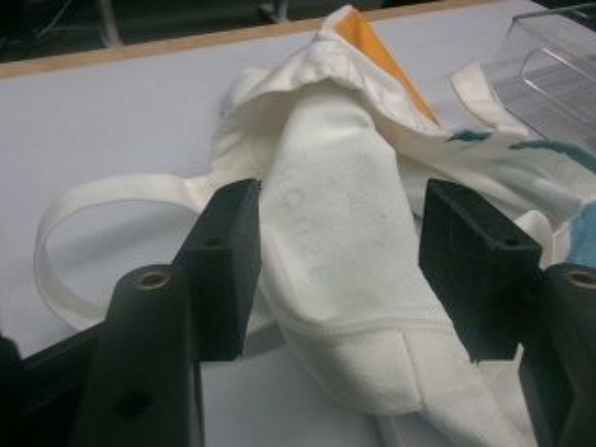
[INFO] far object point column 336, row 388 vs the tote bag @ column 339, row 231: The tote bag @ column 339, row 231
